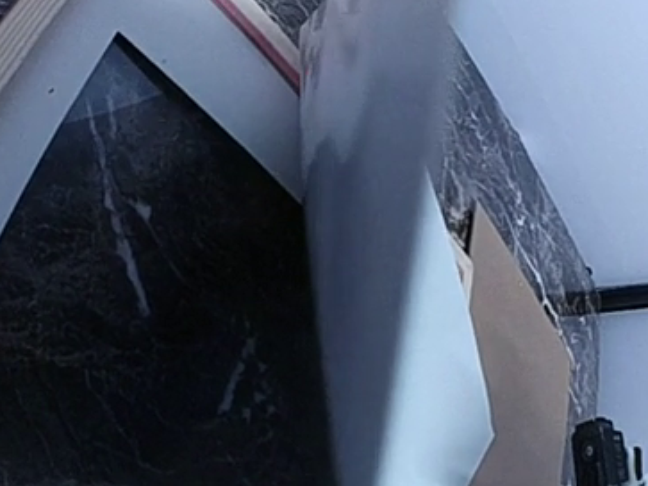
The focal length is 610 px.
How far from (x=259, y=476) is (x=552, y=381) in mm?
448

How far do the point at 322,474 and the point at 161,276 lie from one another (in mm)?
135

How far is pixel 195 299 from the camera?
248 millimetres

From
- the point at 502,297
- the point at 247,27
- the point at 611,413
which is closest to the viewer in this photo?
the point at 247,27

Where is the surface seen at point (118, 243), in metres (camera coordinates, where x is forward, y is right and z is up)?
(0.221, -0.077, 0.000)

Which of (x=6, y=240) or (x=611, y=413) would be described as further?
(x=611, y=413)

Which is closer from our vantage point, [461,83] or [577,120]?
[461,83]

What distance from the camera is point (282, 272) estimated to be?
0.29 m

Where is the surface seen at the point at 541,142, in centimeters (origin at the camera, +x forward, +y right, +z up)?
(67.1, 25.0, 11.8)

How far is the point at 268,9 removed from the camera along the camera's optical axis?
31.7 cm

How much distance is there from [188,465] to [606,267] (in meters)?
0.80

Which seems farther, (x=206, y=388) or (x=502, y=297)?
(x=502, y=297)

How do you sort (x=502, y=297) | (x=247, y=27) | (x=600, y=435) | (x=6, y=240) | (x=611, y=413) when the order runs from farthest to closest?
1. (x=611, y=413)
2. (x=502, y=297)
3. (x=600, y=435)
4. (x=247, y=27)
5. (x=6, y=240)

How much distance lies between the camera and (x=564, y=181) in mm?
721

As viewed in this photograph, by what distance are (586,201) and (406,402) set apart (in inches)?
20.89

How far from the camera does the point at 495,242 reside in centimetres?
51.7

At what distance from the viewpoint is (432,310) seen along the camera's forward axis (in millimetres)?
366

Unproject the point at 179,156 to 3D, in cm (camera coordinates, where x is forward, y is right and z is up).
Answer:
(25.2, -6.1, 3.7)

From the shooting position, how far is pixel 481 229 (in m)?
0.49

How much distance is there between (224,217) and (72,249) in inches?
3.11

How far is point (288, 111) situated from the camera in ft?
1.02

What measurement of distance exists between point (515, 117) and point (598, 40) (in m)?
0.14

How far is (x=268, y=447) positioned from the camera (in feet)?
0.88
